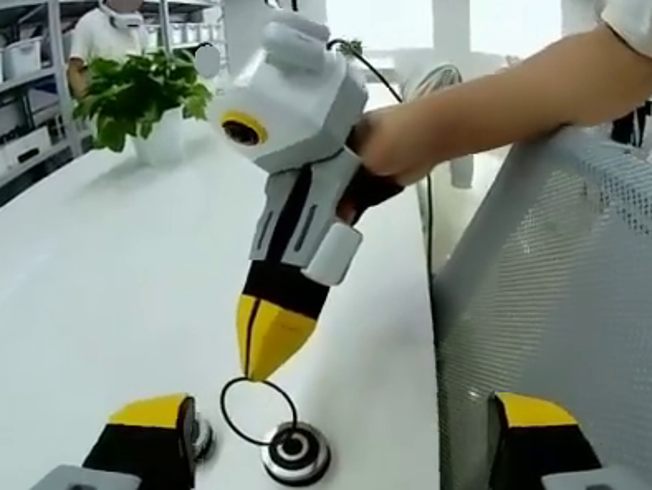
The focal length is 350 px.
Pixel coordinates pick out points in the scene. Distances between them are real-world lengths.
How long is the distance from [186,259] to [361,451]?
0.310 metres

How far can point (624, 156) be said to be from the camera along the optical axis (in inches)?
6.11

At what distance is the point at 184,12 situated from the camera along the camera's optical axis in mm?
3411

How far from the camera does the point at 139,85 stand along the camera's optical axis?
64.9 cm

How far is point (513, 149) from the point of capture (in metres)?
0.264

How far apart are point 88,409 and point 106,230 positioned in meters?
0.361

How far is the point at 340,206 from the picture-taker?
0.182 meters

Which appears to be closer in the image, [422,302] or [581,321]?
[581,321]

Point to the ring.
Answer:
(258, 409)

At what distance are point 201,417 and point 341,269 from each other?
0.145 meters

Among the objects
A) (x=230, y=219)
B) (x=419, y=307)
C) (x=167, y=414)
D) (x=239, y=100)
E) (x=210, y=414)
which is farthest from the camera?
(x=230, y=219)

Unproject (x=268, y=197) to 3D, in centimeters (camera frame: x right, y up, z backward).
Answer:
(-3.8, 3.1, -22.7)

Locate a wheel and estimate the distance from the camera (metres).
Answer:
[295,452], 0.185 metres

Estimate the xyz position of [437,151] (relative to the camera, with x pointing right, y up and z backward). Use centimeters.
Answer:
(7.6, 6.5, -22.7)

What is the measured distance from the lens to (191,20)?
3591mm

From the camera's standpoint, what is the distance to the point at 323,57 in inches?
6.26

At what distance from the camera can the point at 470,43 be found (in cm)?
454.2

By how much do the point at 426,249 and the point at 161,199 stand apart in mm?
467

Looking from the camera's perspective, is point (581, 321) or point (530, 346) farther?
point (530, 346)
